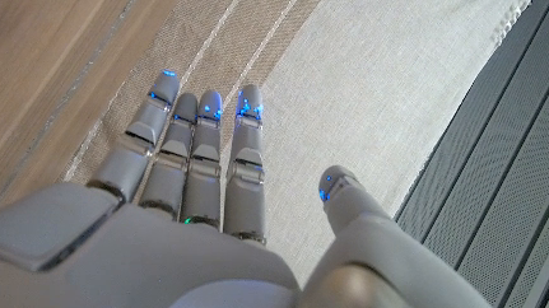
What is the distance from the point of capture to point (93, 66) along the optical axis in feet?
1.111

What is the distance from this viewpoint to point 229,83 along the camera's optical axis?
677 millimetres

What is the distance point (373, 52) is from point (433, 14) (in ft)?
0.741

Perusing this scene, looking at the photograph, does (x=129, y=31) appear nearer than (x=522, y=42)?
Yes

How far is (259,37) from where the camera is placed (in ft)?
2.289

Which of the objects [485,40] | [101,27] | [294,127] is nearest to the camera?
[101,27]

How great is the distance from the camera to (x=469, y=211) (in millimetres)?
1707

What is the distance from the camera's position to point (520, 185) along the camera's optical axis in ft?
5.495

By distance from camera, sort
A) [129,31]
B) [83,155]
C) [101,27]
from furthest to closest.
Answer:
[83,155]
[129,31]
[101,27]

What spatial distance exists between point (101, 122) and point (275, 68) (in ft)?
1.401

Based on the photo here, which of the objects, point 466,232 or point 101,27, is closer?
point 101,27

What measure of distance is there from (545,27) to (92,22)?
245.6 cm

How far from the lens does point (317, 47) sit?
2.519ft

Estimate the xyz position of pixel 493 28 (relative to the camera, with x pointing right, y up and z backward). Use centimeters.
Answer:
(66.3, 35.9, -101.8)

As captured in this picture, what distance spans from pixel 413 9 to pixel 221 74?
58.5 centimetres

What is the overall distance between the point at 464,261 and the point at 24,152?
190.3 centimetres

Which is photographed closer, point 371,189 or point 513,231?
point 371,189

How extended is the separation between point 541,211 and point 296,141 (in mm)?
1500

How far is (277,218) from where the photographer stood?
0.767 m

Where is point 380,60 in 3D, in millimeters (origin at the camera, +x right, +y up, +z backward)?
(282, 238, -852)

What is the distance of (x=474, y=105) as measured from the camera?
1893 millimetres

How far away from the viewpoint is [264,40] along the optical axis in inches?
27.73

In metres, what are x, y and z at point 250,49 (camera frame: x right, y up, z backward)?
(-0.063, 0.234, -0.691)
